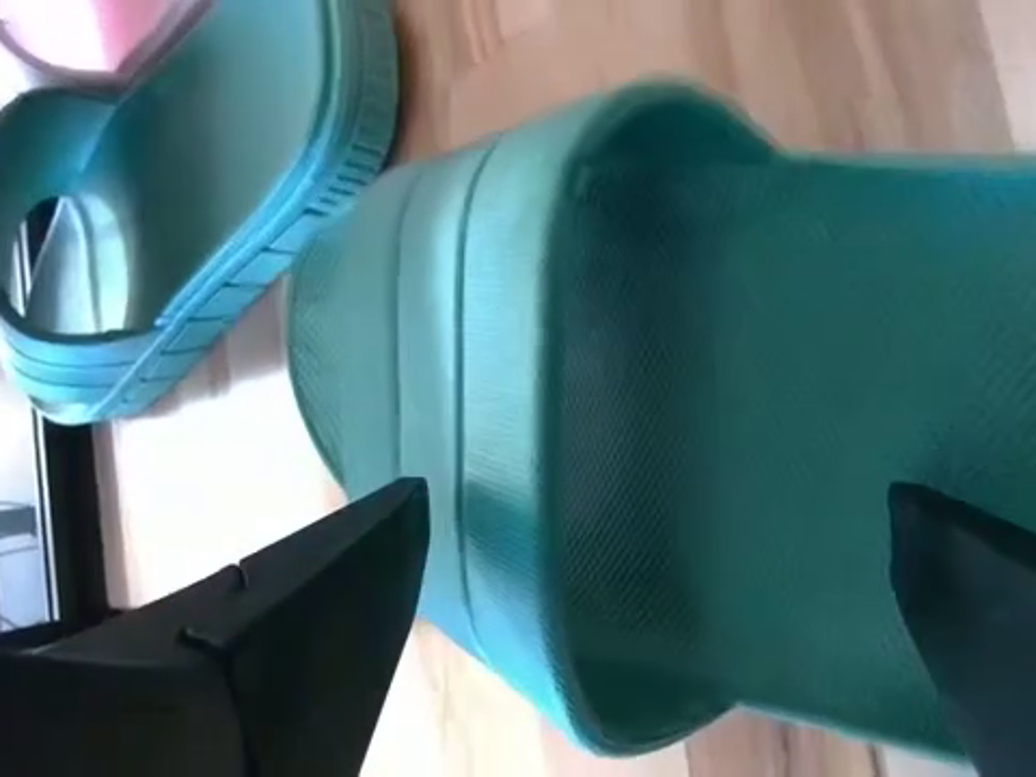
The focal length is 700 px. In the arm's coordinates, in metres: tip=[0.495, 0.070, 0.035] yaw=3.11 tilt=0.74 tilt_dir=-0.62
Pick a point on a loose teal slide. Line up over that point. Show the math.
Loose teal slide: pixel (778, 411)
Spot straight below the gripper: (718, 507)
Offset right in the image: about 0.010 m
Offset up in the image: about 0.017 m
Image right, in the arm's axes = (cos(yaw), sin(yaw)) = (cos(3.11), sin(3.11)) = (-1.000, 0.032)
Image up, in the arm's axes = (-sin(yaw), cos(yaw)) = (-0.032, -1.000)
Move = offset right * image right + offset up * image up = 0.010 * (-1.000, 0.032) + 0.017 * (-0.032, -1.000) = (-0.011, -0.017) m
Goal = tip + move = (0.495, 0.070) + (-0.011, -0.017) = (0.484, 0.053) m
Distance to move = sqrt((-0.011)^2 + (-0.017)^2) = 0.02025 m
Lined up already (within 0.02 m)? 0.02025 >= 0.02, so no
